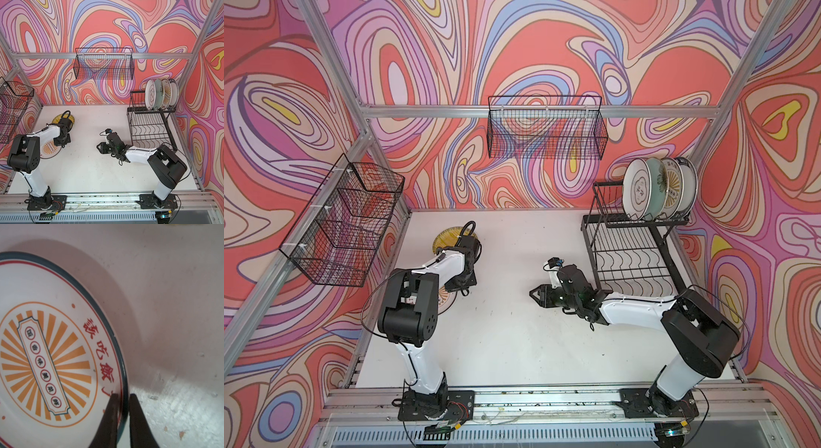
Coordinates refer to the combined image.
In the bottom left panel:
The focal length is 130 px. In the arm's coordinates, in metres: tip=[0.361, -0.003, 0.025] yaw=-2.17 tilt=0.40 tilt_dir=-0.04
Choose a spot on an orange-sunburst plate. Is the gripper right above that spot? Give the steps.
Orange-sunburst plate: at (34, 354)
Spot straight below the gripper: (124, 399)
Offset right in the picture ≈ -0.083 m
Offset up in the picture ≈ 0.024 m
Picture right, in the arm's axes = (cos(yaw), sin(yaw)) = (cos(-2.17), sin(-2.17)) = (-0.564, -0.826)
Picture up, in the arm's axes = (-sin(yaw), cos(yaw)) = (0.826, -0.564)
Move = offset right × picture right + offset up × picture up = -0.083 × (-0.564, -0.826) + 0.024 × (0.826, -0.564) = (0.067, 0.055) m
Target = tip + move = (0.361, -0.003) + (0.067, 0.055) = (0.428, 0.052) m
Distance to move = √(0.067² + 0.055²) = 0.087 m
Lined up (within 0.02 m)? 0.087 ≥ 0.02, so no
